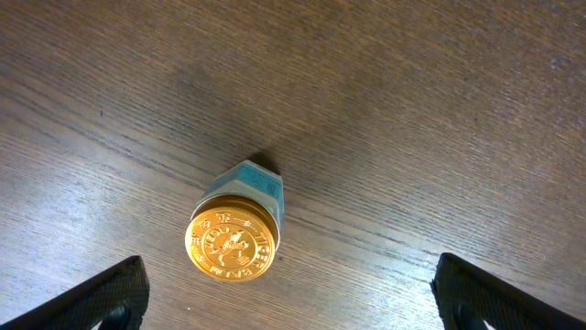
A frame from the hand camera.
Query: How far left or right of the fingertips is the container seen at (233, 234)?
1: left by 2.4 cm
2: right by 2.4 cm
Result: 1
